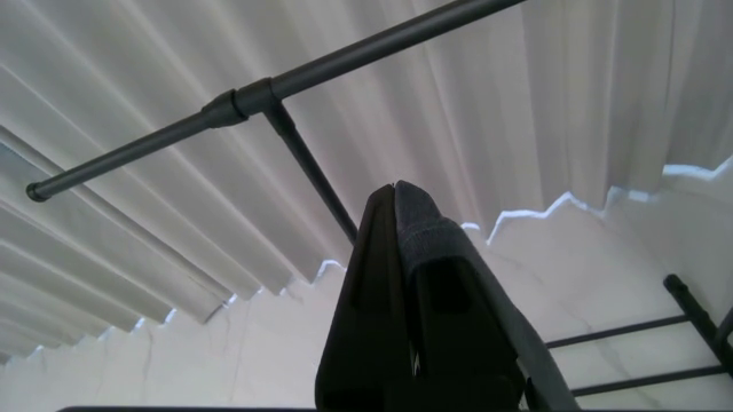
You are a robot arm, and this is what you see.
* **depth of pixel (557, 179):** 1.3 m
* **pixel (158, 224) z-depth:** 1.3 m
* **camera range to pixel (509, 26):** 0.9 m
